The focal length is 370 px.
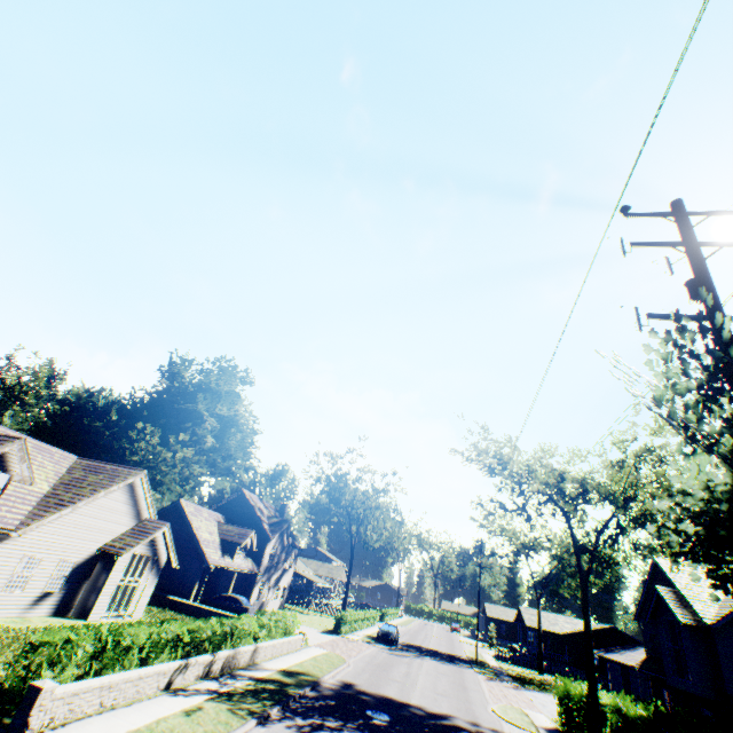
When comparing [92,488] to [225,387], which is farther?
[225,387]

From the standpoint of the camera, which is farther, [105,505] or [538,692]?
[538,692]

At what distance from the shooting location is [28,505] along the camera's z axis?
18.0m

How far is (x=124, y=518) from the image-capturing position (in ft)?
73.2

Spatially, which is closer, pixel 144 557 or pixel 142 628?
pixel 142 628

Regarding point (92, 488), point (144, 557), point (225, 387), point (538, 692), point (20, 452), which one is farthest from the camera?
point (225, 387)

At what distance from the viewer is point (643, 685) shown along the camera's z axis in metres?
30.8

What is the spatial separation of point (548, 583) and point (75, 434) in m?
66.7

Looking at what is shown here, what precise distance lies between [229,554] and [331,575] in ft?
125

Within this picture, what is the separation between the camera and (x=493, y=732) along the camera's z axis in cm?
1695

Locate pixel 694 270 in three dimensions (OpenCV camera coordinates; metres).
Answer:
(5.64, -1.64, 6.30)

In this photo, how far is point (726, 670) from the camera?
2230cm

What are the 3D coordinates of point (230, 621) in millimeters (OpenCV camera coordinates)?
(-6411, 12038, 17312)

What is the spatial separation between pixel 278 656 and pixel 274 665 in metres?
2.42

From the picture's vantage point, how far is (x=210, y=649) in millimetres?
17469

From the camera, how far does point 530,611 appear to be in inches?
2125

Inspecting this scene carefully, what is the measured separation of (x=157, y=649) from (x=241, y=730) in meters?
4.14

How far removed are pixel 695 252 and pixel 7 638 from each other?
24451mm

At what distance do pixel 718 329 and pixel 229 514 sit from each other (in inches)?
1842

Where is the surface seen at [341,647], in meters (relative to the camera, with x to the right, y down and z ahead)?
(-1.92, 21.97, 28.64)

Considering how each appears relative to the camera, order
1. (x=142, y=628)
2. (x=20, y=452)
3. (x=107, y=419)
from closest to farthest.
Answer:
(x=142, y=628), (x=20, y=452), (x=107, y=419)

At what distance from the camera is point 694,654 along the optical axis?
76.4ft

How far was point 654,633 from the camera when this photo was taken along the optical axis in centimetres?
2970
